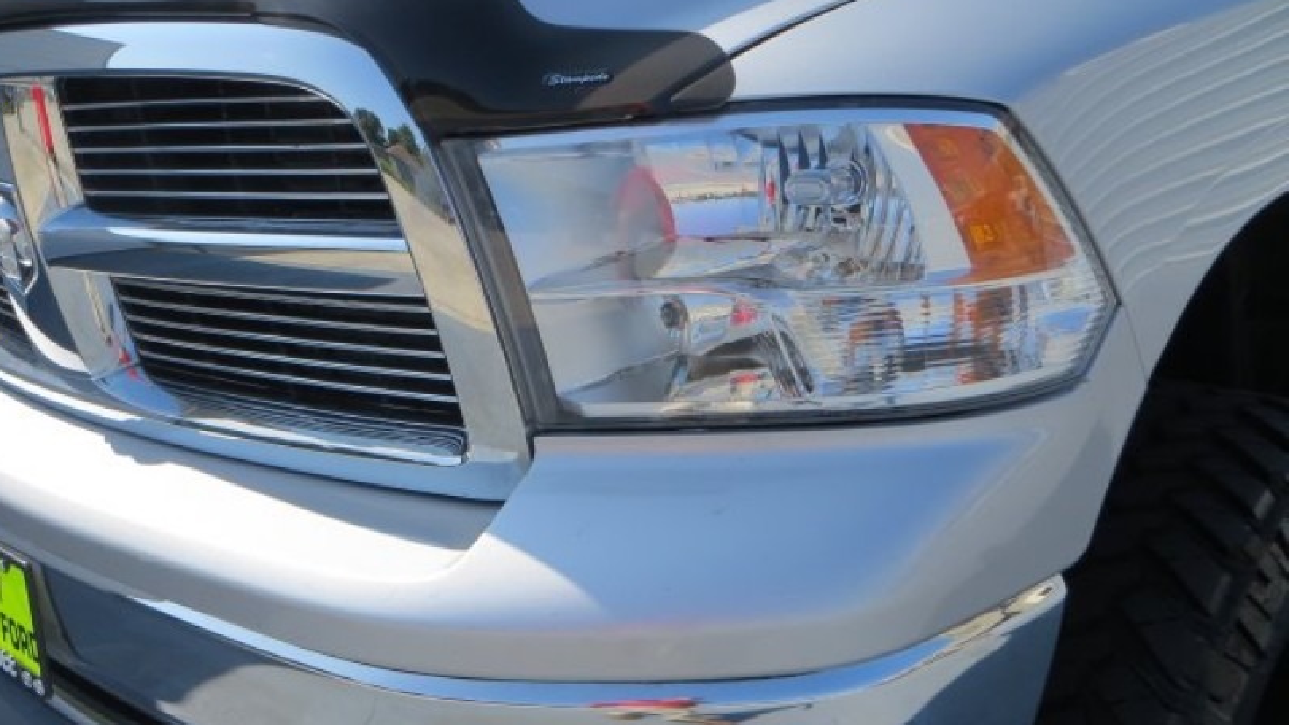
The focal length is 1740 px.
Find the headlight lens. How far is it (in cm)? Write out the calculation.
Location: (793, 266)
Opposite edges: (510, 247), (1100, 280)
Size in the image = √((1100 - 510)² + (280 - 247)²) = 591 px
True size ≈ 47.3 cm
Depth = focal length × true size / size in the image = 1740 × 47.3 / 591 = 139.3 cm
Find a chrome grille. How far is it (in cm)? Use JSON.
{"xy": [205, 247], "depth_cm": 165.3}
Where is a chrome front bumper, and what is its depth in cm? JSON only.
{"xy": [549, 608], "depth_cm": 133.9}
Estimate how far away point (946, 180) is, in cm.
137.0
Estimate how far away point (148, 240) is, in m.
1.711
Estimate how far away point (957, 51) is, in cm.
139.1
